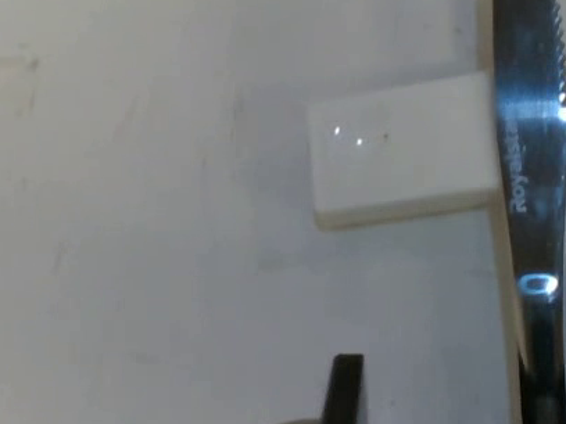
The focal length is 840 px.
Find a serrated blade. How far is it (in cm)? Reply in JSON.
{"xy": [527, 45], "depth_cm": 21.0}
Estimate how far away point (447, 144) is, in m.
0.21
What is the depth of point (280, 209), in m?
0.23
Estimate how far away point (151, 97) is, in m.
0.25
